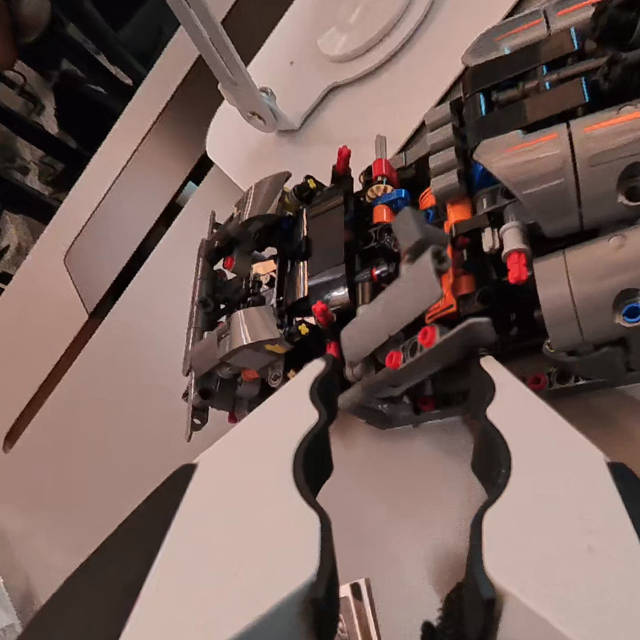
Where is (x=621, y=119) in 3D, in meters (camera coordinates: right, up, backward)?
(0.069, 0.044, -0.110)

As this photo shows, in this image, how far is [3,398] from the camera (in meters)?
0.426

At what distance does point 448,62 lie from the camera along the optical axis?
24.4 cm

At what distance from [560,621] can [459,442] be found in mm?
112

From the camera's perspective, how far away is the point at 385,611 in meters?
0.155

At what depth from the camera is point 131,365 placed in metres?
0.326

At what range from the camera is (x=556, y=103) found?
0.121 metres

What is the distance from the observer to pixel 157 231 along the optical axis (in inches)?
14.94

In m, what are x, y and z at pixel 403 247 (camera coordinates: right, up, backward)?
(0.024, 0.019, -0.138)

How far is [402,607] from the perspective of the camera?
5.97 inches

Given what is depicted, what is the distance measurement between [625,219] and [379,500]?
0.401 ft

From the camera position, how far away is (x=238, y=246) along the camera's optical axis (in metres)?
0.224

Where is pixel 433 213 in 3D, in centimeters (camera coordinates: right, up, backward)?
(3.9, 3.3, -16.4)

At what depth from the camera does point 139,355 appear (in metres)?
0.325
